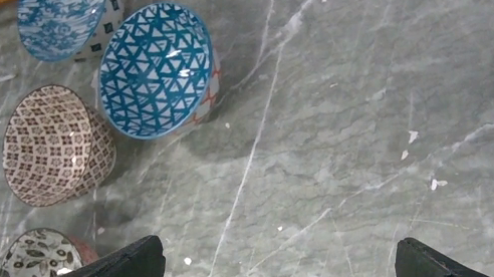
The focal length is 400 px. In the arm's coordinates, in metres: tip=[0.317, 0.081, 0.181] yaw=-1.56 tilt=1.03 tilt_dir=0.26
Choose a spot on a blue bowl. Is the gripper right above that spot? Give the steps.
Blue bowl: pixel (157, 70)
Going straight down, the gripper lands at: (371, 238)
Offset right in the picture ≈ -0.197 m
Offset up in the picture ≈ 0.157 m
Picture right, in the arm's axes = (cos(yaw), sin(yaw)) = (cos(-1.56), sin(-1.56)) = (0.011, -1.000)
Picture up, in the arm's axes = (-sin(yaw), cos(yaw)) = (1.000, 0.011)
Move = offset right × picture right + offset up × picture up = -0.197 × (0.011, -1.000) + 0.157 × (1.000, 0.011) = (0.155, 0.199) m
Goal = tip + move = (0.317, 0.081) + (0.155, 0.199) = (0.472, 0.280) m
Length of the move = √(0.155² + 0.199²) = 0.252 m
Lined up (within 0.02 m)? 0.252 ≥ 0.02, so no
